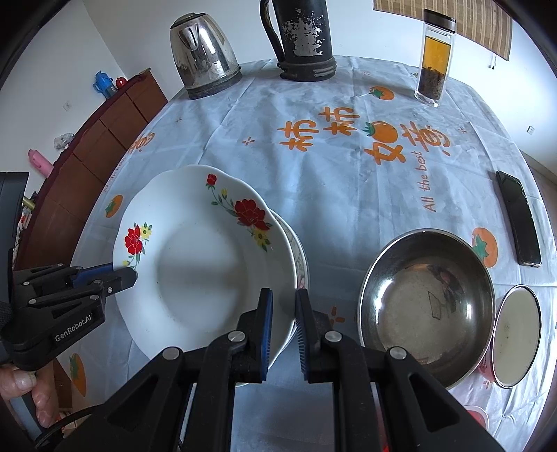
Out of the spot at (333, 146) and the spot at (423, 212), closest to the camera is the spot at (423, 212).
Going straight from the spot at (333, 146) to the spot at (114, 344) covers 42.3cm.
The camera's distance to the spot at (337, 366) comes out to 6.4cm.
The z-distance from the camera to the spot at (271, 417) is 15.1cm.
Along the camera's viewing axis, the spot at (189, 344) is 15.6cm out.
